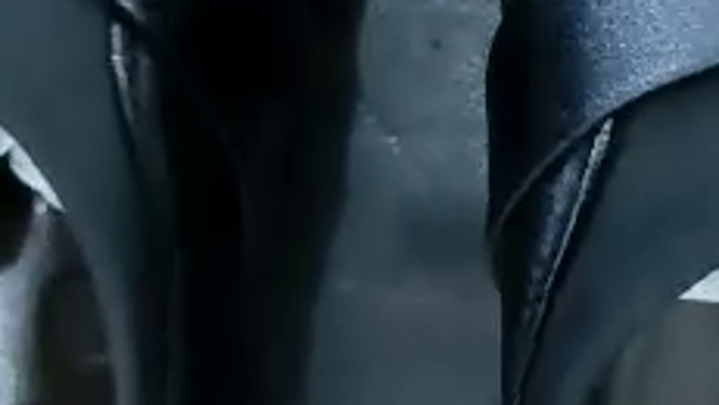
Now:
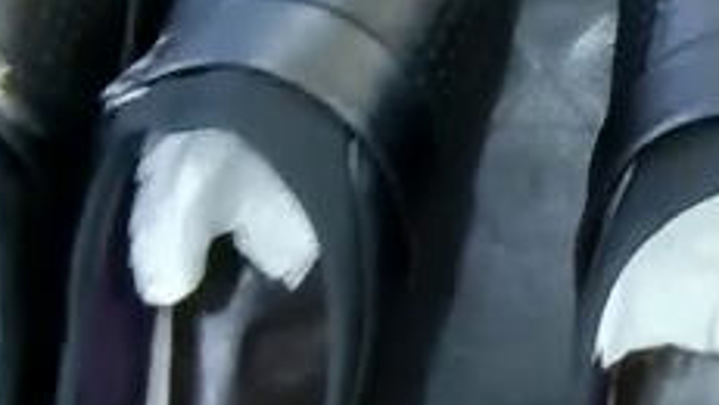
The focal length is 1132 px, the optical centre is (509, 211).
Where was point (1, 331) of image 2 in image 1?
out of view
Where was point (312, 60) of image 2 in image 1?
out of view
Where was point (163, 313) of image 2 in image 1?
out of view
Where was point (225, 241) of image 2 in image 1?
out of view
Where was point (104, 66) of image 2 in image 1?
out of view
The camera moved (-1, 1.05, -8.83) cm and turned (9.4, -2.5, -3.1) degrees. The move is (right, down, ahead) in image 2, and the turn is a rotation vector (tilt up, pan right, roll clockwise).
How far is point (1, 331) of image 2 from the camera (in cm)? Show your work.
In image 1: out of view, so can't triangulate
Depth by eye ~ 24.0 cm
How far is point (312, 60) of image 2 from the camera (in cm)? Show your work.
In image 1: out of view, so can't triangulate
Depth by eye ~ 22.5 cm
